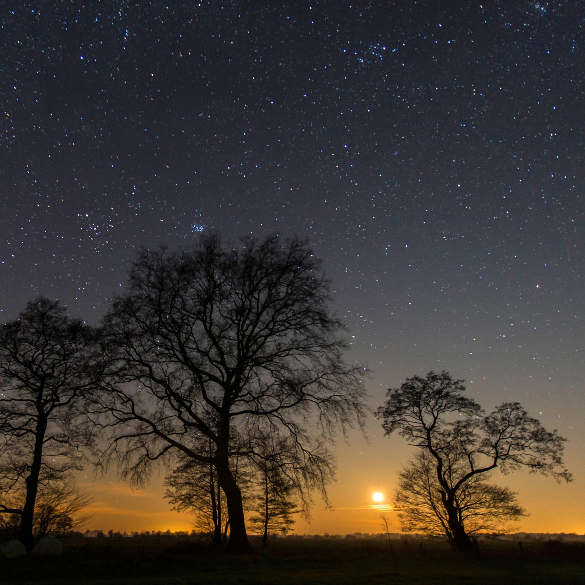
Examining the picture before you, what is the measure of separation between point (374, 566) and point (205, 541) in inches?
697

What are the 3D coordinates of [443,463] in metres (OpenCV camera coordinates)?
(9.47, 10.74, 28.00)

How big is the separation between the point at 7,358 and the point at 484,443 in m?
26.6

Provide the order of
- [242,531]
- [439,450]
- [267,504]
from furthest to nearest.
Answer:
[267,504], [439,450], [242,531]

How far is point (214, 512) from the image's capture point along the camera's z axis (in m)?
35.8

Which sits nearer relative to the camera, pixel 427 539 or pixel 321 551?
pixel 321 551

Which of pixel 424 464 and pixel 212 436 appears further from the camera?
pixel 424 464

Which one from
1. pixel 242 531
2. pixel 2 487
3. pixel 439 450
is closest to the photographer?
pixel 242 531

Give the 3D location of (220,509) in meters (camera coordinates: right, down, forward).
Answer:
(-5.80, 17.58, 36.09)

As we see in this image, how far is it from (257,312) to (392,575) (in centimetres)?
1150

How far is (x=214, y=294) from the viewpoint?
806 inches

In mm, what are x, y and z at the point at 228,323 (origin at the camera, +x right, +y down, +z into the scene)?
(-2960, 1454, 20672)

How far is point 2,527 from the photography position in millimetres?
19359

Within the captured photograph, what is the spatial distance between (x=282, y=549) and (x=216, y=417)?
8858mm

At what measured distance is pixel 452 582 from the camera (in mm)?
12789

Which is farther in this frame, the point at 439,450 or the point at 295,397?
the point at 439,450

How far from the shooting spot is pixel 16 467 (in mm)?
20625

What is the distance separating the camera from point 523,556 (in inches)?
1059

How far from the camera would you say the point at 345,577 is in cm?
1288

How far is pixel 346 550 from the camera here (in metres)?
23.7

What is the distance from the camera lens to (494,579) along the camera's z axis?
14367 millimetres

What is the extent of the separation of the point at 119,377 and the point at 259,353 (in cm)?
599

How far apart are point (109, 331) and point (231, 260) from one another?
6.09 metres
